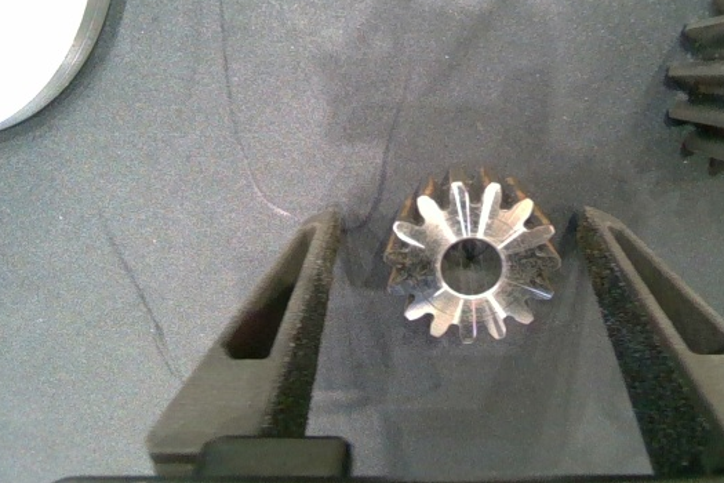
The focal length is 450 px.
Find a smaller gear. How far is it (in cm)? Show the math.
Location: (473, 260)
Endpoints: (417, 197), (523, 324)
Size in the image = sqrt((523 - 417)^2 + (324 - 197)^2) = 165 px
True size: about 4.0 cm
Distance = focal length * true size / size in the image = 450 * 4.0 / 165 = 10.9 cm
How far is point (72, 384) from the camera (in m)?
0.16
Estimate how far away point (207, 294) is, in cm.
14.1
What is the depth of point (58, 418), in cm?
16.3
